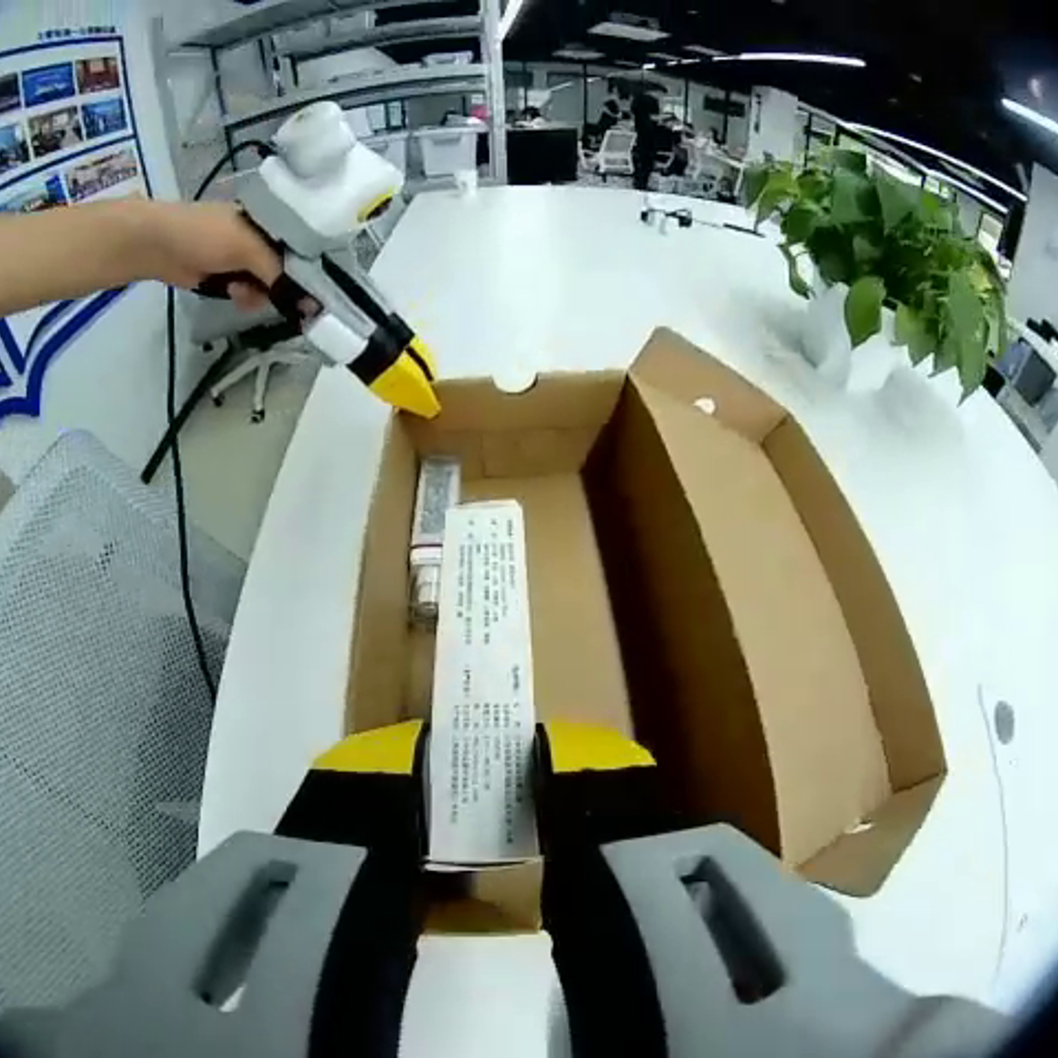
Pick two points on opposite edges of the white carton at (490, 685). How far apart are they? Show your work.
Physical size ≈ 2.7 cm
Endpoints: (433, 685), (532, 685)
Apparent size = 532 - 433 = 99 px
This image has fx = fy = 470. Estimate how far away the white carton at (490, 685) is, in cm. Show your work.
Depth = focal length · physical size / apparent size = 470 · 2.7 / 99 = 12.8 cm
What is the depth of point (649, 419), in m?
0.253
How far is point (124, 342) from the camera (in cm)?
130.4
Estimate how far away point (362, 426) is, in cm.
40.5
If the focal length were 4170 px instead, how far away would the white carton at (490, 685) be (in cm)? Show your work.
Depth = focal length · physical size / apparent size = 4170 · 2.7 / 99 = 113.7 cm
